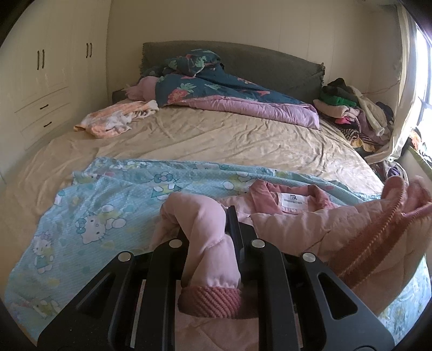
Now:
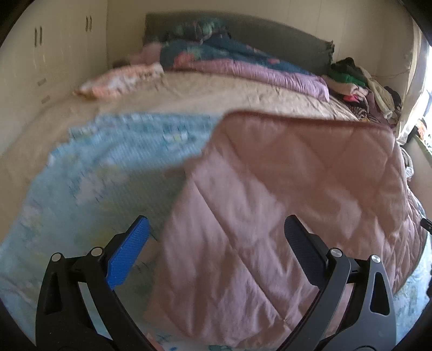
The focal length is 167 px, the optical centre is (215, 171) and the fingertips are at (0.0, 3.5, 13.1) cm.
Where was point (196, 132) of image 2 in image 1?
[182, 183]
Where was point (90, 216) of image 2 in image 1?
[95, 252]
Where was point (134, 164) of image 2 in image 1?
[130, 212]
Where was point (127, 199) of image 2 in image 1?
[124, 241]
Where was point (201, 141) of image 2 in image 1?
[185, 191]
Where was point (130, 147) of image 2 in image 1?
[125, 195]
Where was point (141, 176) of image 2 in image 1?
[135, 222]
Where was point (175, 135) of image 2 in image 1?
[164, 186]
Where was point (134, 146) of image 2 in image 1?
[129, 194]
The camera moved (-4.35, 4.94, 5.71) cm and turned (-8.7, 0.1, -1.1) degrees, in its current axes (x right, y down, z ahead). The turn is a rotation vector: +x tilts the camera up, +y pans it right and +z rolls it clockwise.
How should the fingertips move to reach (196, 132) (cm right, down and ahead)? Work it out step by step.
Same point in image 1: (182, 183)
Lens distortion: small
Corrected for the turn = (182, 183) rotated by (8.7, -0.1, 1.1) degrees = (182, 157)
Disparity in y = 157 - 132 = 25 px
Pixels from centre = 157 - 171 = -14 px
Depth = (focal length * move down - pixels from centre * move ahead) / disparity = (167 * 4.94 - (-14) * 5.71) / 25 = (824.98 - (-79.94)) / 25 = 904.92 / 25 = 36.2 cm
Right of the camera: about -4.3 cm
Down from the camera: about -8.7 cm
Offset = (right, down, depth) - fingertips = (-4.3, -8.7, 36.2) - (0.0, 3.5, 13.1) = (-4.3, -12.2, 23.1) cm
Between the fingers? no
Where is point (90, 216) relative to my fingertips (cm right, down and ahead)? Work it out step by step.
Same point in image 1: (95, 252)
Lens distortion: too large to triangulate
Depth by eye: about 20.0 cm
Right of the camera: about -19.8 cm
Down from the camera: about 7.0 cm
Offset = (right, down, depth) - fingertips = (-19.8, 7.0, 20.0) - (0.0, 3.5, 13.1) = (-19.8, 3.5, 6.9) cm
Between the fingers? no
